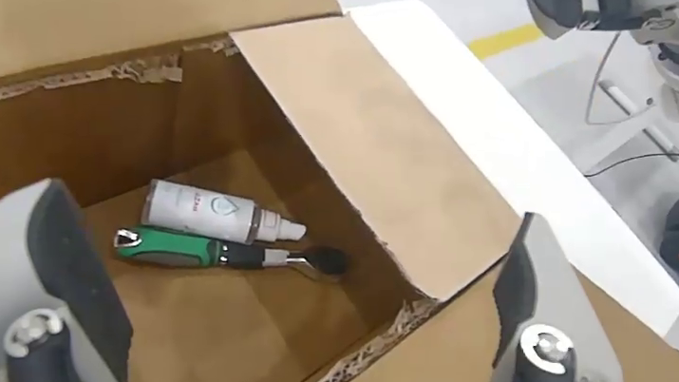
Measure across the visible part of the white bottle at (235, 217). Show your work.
Physical size ~ 13.9 cm
Edges: (147, 200), (305, 232)
Apparent size = sqrt((305 - 147)**2 + (232 - 200)**2) = 161 px
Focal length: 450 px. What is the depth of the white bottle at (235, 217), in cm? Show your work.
Distance from the camera = focal length * physical size / apparent size = 450 * 13.9 / 161 = 38.9 cm
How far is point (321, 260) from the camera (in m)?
0.401
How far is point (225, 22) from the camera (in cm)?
32.4
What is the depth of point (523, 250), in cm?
11.2
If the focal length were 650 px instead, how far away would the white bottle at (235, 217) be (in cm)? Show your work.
Distance from the camera = focal length * physical size / apparent size = 650 * 13.9 / 161 = 56.1 cm
